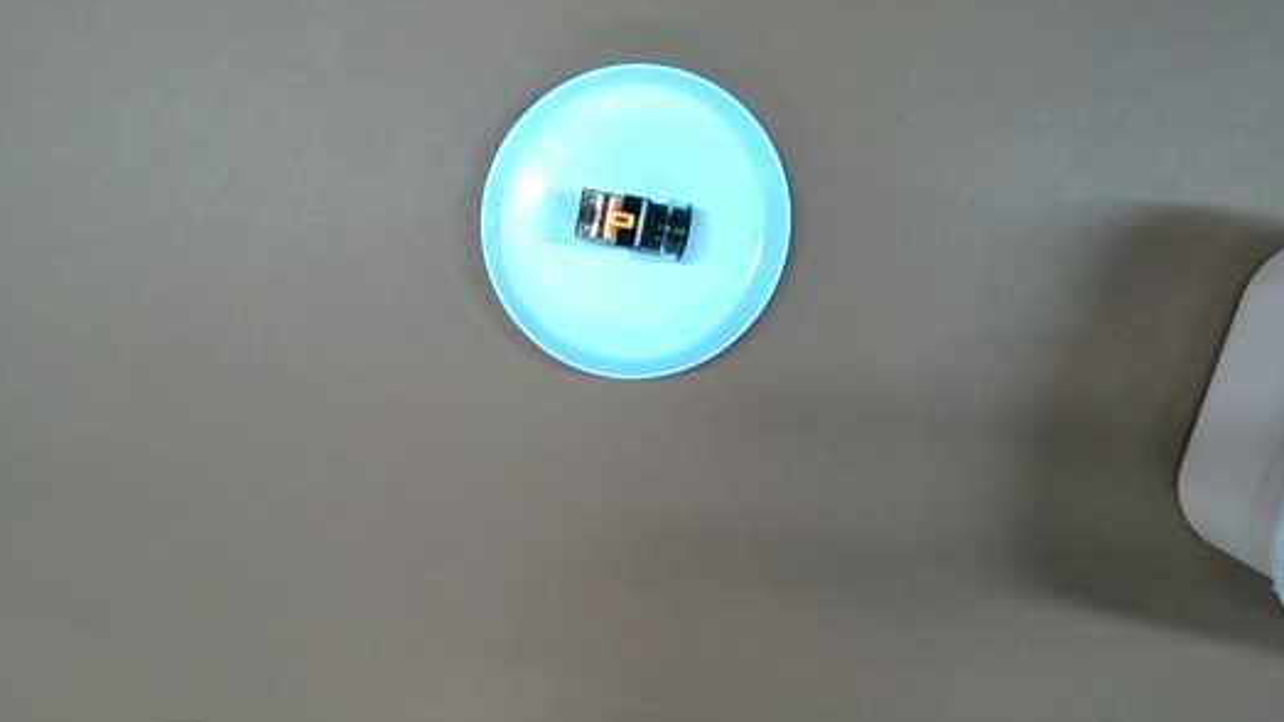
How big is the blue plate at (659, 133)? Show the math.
Real span ≈ 18.5 cm
Opposite edges: (635, 65), (635, 376)
Span in the image = 376 - 65 = 311 px
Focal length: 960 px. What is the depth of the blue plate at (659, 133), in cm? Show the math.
Depth = focal length × real span / span in the image = 960 × 18.5 / 311 = 57.1 cm
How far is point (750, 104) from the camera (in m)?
0.57
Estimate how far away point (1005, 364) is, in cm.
59.0
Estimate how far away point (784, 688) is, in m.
0.64
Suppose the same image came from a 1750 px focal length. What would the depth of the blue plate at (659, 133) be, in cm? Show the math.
Depth = focal length × real span / span in the image = 1750 × 18.5 / 311 = 104.1 cm
